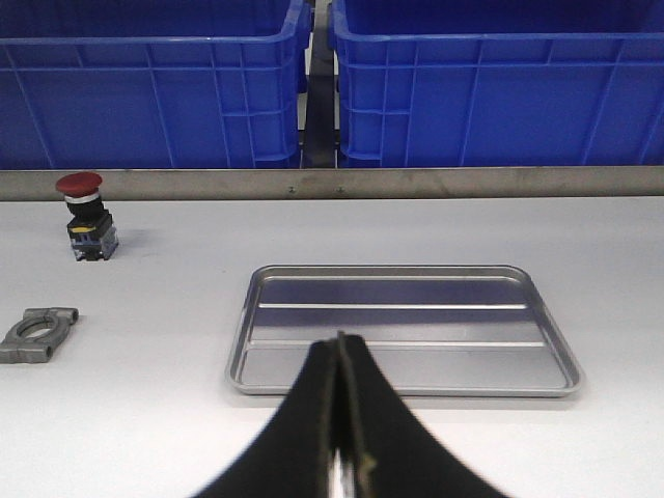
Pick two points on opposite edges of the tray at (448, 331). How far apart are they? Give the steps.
Real size ≈ 23.9 cm
Edges: (238, 331), (558, 331)
Apparent size = 558 − 238 = 320 px
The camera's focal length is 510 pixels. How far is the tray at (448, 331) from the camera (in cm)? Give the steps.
Distance from the camera = focal length × real size / apparent size = 510 × 23.9 / 320 = 38.1 cm
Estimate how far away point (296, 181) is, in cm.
59.4
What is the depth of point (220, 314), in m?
0.415
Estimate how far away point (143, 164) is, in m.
0.594
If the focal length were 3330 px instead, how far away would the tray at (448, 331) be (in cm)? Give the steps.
Distance from the camera = focal length × real size / apparent size = 3330 × 23.9 / 320 = 248.7 cm
